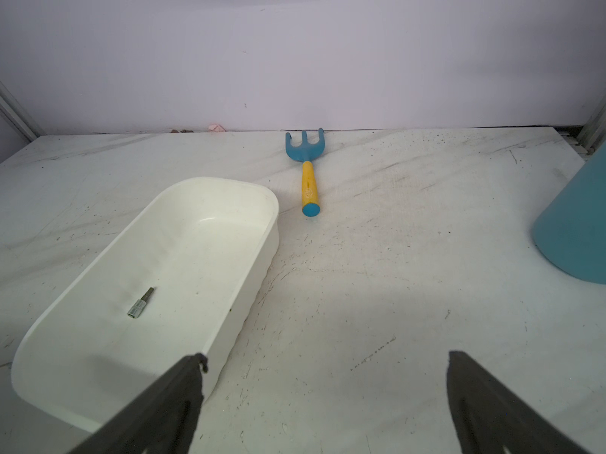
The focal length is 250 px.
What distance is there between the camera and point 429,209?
352mm

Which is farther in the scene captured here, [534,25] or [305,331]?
[534,25]

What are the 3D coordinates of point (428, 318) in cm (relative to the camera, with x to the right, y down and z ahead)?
(13.2, 8.9, 25.9)

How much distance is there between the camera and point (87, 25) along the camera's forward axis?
46.2 cm

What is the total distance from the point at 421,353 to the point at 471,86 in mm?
426

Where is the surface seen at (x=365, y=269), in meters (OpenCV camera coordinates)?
(0.077, 0.048, 0.306)

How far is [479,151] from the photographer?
0.420 meters

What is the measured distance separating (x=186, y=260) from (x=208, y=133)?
0.321m

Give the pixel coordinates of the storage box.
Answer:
[255, 274]

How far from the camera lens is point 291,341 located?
0.265 meters

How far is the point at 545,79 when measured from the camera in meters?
0.394

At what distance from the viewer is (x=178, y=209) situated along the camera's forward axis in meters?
0.357

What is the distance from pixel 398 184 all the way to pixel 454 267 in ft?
0.497

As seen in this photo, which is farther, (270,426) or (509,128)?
(509,128)

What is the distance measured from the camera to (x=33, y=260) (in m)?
0.385

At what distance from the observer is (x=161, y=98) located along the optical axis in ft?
1.750

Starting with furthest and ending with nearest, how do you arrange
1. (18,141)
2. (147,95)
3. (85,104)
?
1. (18,141)
2. (85,104)
3. (147,95)

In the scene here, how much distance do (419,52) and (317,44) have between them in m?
0.168
